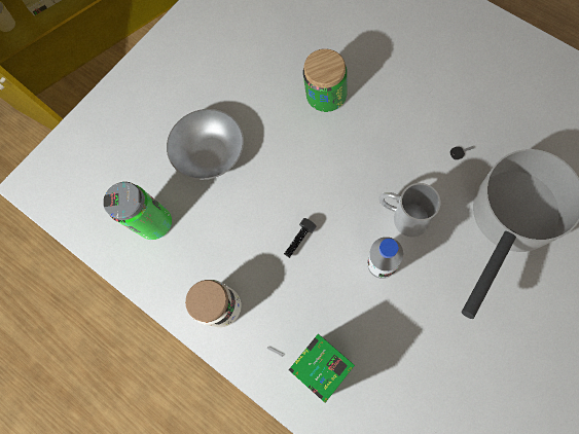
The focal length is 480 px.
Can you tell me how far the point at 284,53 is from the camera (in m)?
1.040

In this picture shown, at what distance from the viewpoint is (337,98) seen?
944 millimetres

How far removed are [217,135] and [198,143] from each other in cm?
4.1

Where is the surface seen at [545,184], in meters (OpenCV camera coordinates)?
(0.498, -0.063, 0.891)

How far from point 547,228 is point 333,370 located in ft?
1.612

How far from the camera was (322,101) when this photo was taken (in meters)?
0.944

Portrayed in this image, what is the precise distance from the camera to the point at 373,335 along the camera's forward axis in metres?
0.852

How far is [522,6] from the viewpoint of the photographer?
1.809m

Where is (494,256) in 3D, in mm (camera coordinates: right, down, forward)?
(340, 66, 768)

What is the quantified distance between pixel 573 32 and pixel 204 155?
1.593 meters

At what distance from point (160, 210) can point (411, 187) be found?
45.5cm

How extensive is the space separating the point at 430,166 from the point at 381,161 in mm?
98

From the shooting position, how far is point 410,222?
814mm

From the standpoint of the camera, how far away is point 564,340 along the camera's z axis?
81.2 cm

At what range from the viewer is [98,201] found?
3.236 ft

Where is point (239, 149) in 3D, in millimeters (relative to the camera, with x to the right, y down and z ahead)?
(-98, -133, 956)

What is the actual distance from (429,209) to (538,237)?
0.214m

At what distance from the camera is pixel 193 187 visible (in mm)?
973
